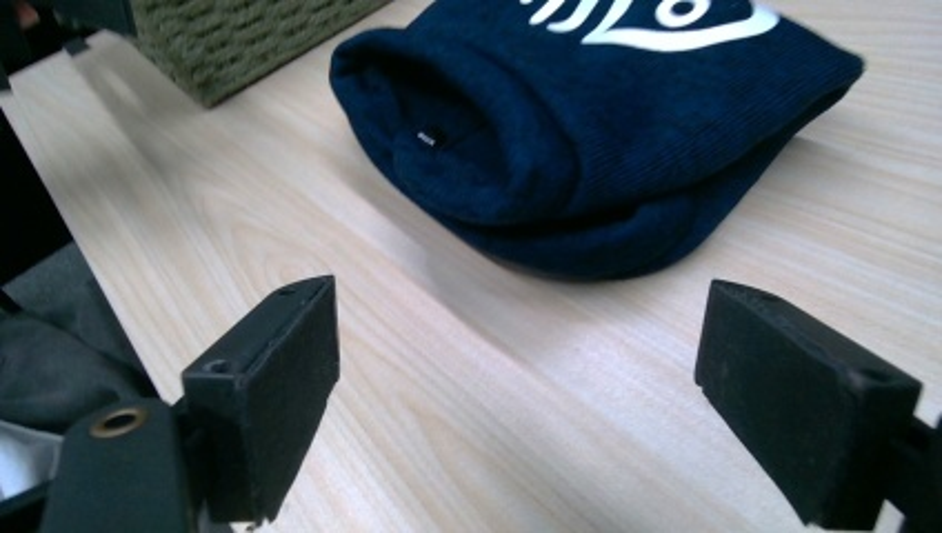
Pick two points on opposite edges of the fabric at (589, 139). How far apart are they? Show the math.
Physical size ≈ 18.6 cm
Edges: (358, 139), (789, 139)
Size in the image = 789 − 358 = 431 px
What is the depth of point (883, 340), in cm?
14.8
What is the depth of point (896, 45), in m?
0.232
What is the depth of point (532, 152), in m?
0.153
